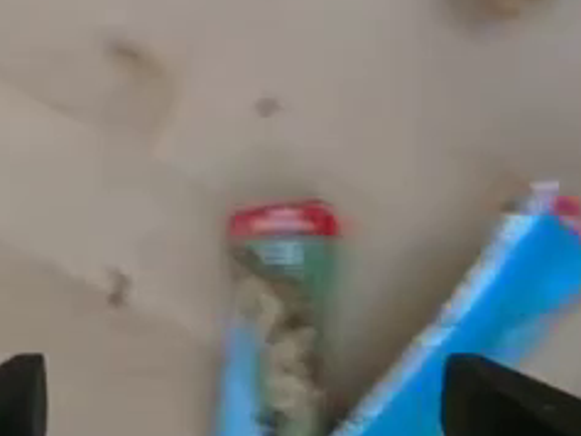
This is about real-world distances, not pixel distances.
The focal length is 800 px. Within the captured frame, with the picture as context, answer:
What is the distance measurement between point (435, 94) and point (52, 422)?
17.3cm

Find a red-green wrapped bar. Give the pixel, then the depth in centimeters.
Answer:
[268,393], 26.2 centimeters

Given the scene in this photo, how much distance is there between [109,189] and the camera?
0.26m

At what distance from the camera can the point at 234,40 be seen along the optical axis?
10.12 inches

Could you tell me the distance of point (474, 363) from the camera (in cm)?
10.5

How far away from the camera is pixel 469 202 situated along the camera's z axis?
0.28 m

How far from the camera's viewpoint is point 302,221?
25.8cm

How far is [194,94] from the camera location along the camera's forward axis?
0.846 ft

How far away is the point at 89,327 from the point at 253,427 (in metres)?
0.07

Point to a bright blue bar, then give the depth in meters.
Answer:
(501,304), 0.259 meters

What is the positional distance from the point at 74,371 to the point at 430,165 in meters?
0.14

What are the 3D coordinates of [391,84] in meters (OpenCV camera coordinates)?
(0.031, -0.043, 0.267)

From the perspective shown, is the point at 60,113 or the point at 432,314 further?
the point at 432,314

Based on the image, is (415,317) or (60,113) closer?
(60,113)

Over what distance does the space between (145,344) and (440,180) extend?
11.4cm

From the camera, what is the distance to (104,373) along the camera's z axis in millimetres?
272

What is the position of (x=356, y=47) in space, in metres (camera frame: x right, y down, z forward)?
(0.020, -0.055, 0.263)

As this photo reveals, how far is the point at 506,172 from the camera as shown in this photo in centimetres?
27.9
